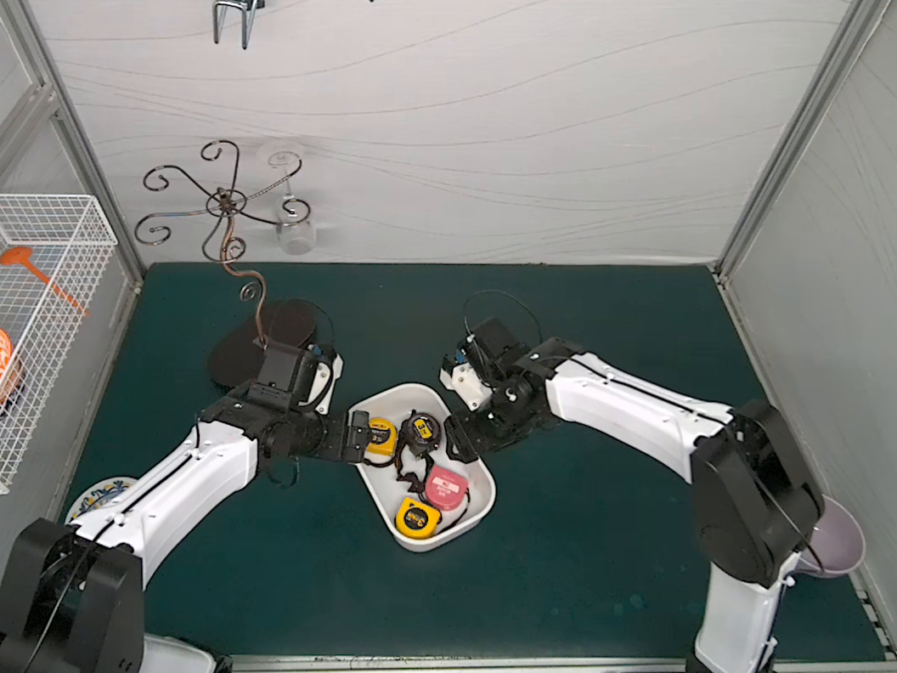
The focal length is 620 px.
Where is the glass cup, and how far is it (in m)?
(296, 234), 1.027 m
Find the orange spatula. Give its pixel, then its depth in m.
(20, 257), 0.795 m
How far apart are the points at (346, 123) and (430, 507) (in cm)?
62.5
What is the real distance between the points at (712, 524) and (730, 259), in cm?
86.8
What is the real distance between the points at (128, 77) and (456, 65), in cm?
50.5
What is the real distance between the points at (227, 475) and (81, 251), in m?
0.353
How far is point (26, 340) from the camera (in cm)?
62.3
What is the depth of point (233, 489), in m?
0.589
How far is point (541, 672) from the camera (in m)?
0.784
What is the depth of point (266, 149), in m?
0.915
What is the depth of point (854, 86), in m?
0.937
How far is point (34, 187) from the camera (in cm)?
94.0
